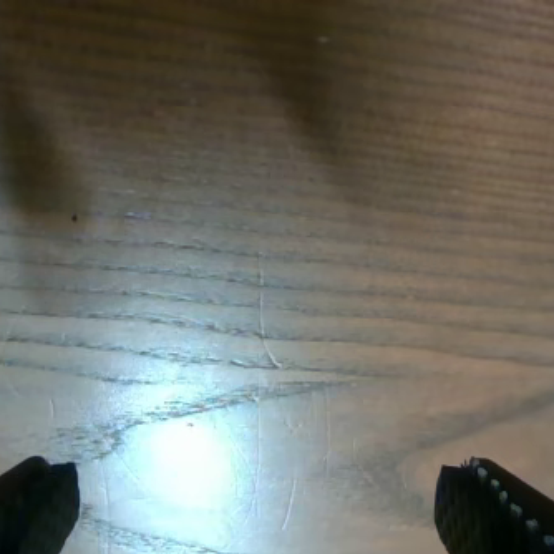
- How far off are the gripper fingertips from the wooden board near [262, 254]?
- 2.9 in
